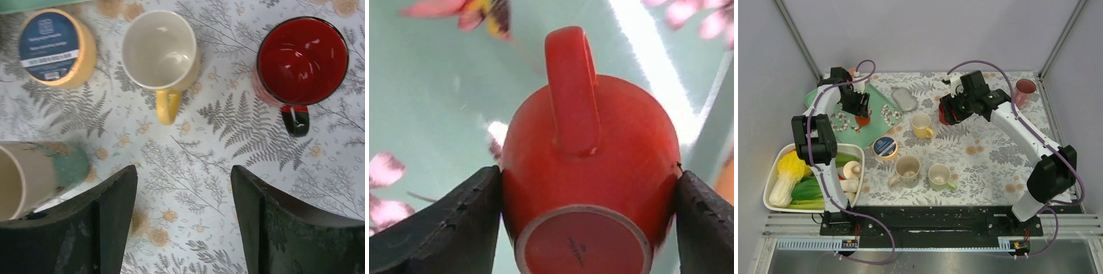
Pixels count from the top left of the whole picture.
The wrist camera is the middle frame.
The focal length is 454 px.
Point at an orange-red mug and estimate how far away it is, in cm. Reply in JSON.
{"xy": [592, 171], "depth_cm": 12.2}
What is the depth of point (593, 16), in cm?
23.1
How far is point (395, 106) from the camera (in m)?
0.23
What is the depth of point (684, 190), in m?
0.13
